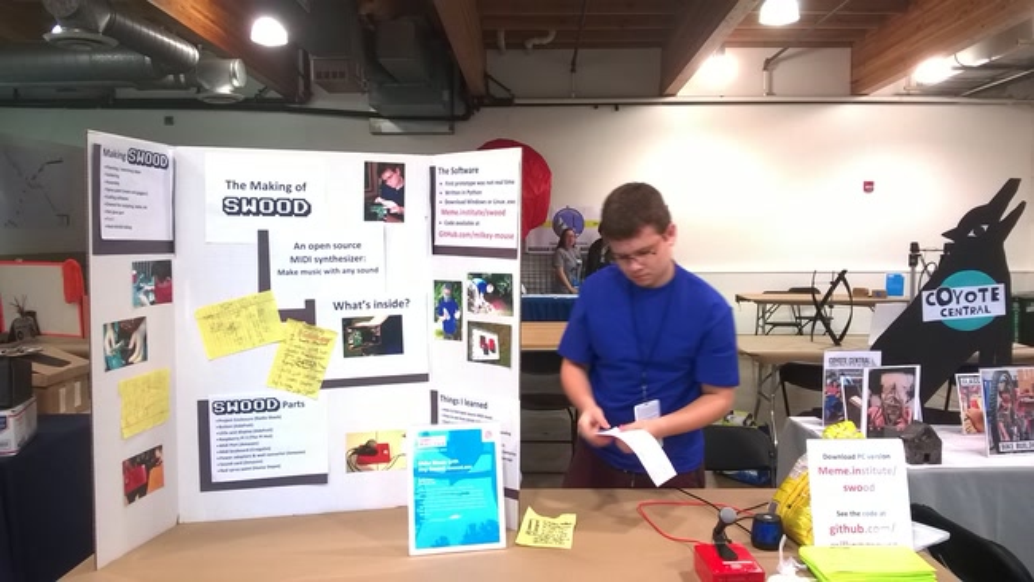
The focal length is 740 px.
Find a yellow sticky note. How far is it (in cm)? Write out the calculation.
Location: (239, 325)
Endpoints: (201, 334), (279, 314)
Span in the image = sqrt((279 - 201)^2 + (334 - 314)^2) = 81 px
True span ≈ 18.7 cm
Depth = focal length * true span / span in the image = 740 * 18.7 / 81 = 170.8 cm
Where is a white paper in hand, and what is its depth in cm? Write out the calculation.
Location: (646, 452)
Endpoints: (611, 428), (673, 476)
Span in the image = sqrt((673 - 611)^2 + (476 - 428)^2) = 78 px
True span ≈ 17.4 cm
Depth = focal length * true span / span in the image = 740 * 17.4 / 78 = 165.1 cm
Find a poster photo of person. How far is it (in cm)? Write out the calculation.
Location: (891, 398)
Endpoints: (878, 431), (901, 366)
Span in the image = sqrt((901 - 878)^2 + (431 - 366)^2) = 69 px
True span ≈ 21.0 cm
Depth = focal length * true span / span in the image = 740 * 21.0 / 69 = 225.2 cm
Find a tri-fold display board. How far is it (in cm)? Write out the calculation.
Location: (291, 326)
Endpoints: (94, 396), (517, 247)
Span in the image = sqrt((517 - 94)^2 + (396 - 247)^2) = 448 px
True span ≈ 104.6 cm
Depth = focal length * true span / span in the image = 740 * 104.6 / 448 = 172.8 cm
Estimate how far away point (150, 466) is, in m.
1.644
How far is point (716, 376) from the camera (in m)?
1.925
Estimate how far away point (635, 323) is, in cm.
200.0
